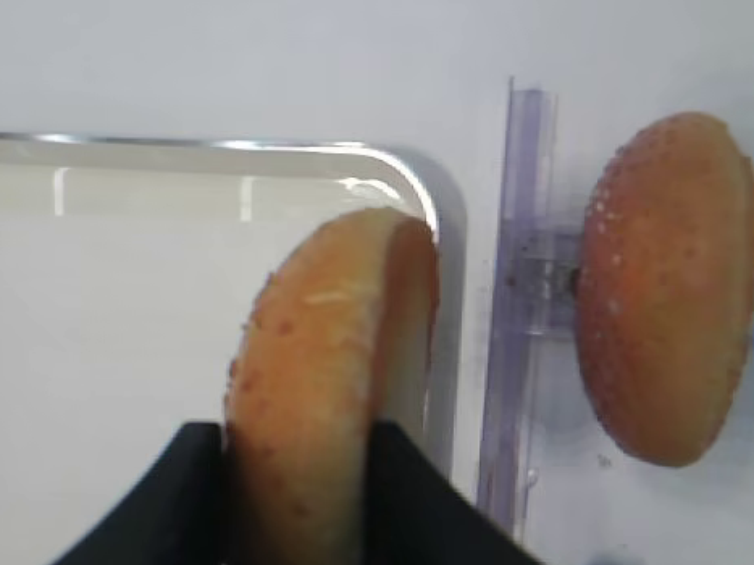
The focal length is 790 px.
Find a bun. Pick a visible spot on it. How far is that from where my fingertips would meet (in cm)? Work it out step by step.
Where the fingertips would meet: pixel (289, 473), depth ≈ 12.2 cm
Bun: pixel (672, 225), depth ≈ 18.5 cm
Forward = object depth − fingertip depth = 18.5 − 12.2 = 6.3 cm
Right of the fingertips ≈ 8.9 cm
Down from the fingertips ≈ -4.5 cm
Straight-line distance = √(forward² + right² + down²) = √(6.3² + 8.9² + (-4.5)²) = 11.8 cm
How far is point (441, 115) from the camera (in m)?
0.29
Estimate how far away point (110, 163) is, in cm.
32.4
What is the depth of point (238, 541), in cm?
10.6
